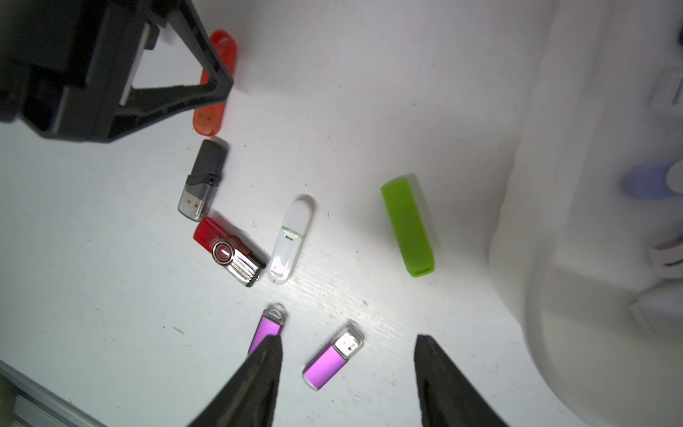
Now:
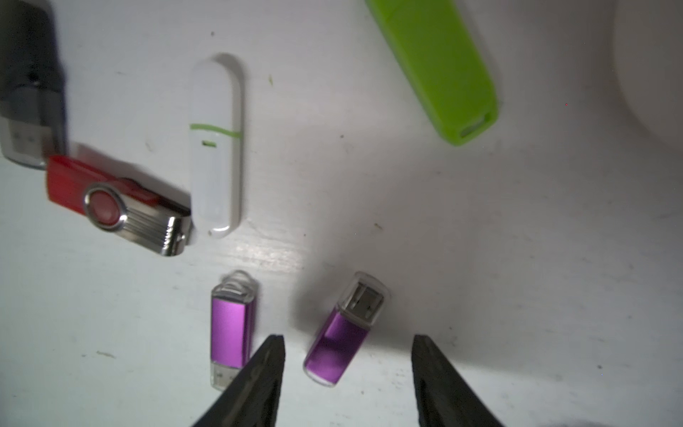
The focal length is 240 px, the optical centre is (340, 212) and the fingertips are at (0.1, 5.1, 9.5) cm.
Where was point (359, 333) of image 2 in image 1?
[340, 361]
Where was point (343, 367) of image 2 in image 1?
[325, 379]
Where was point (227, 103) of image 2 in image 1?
[304, 221]
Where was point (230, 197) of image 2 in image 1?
[291, 266]
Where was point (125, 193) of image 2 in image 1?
[236, 248]
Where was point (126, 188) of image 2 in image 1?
[236, 244]
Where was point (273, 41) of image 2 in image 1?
[334, 198]
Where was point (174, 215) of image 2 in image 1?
[257, 265]
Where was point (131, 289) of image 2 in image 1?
[213, 296]
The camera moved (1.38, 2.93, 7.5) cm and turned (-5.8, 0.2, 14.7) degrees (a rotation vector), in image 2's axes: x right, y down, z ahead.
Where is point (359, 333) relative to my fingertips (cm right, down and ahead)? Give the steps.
Match in image 1: (340, 361)
Lens distortion: small, but non-square pixels can throw off triangulation
Depth ≈ 9.8 cm
Right of the camera ≈ 0.8 cm
Down from the camera ≈ 4.6 cm
From the fingertips = (right, down, depth) − fingertips = (0.8, 4.6, 9.8) − (0.1, 5.1, 9.5) = (0.7, -0.5, 0.3) cm
Between the fingers? yes
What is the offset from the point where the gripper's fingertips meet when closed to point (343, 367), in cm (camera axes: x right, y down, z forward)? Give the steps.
Match in image 1: (325, 379)
Lens distortion: small, but non-square pixels can throw off triangulation
Depth ≈ 10.2 cm
Right of the camera ≈ 0.1 cm
Down from the camera ≈ 6.1 cm
From the fingertips = (right, down, depth) − fingertips = (0.1, 6.1, 10.2) − (0.1, 5.1, 9.5) = (0.0, 1.0, 0.7) cm
Between the fingers? maybe
